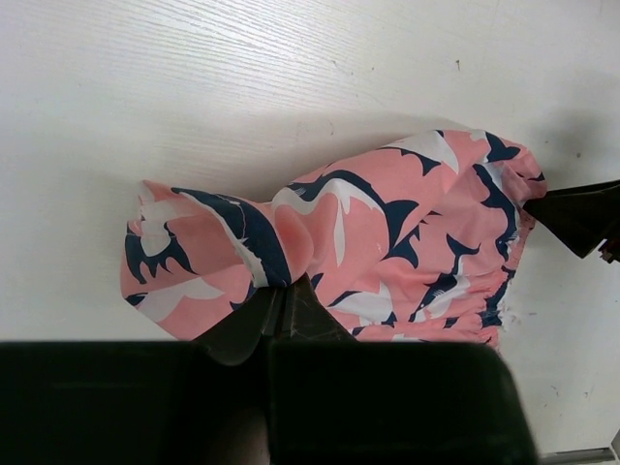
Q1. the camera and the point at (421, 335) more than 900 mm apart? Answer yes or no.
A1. no

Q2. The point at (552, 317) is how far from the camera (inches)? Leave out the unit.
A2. 20.9

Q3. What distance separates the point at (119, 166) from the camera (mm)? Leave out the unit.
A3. 311

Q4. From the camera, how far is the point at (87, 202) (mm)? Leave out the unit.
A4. 314

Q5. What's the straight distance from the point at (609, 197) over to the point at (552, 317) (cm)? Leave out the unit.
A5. 25.3

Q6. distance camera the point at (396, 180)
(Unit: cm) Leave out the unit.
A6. 30.6

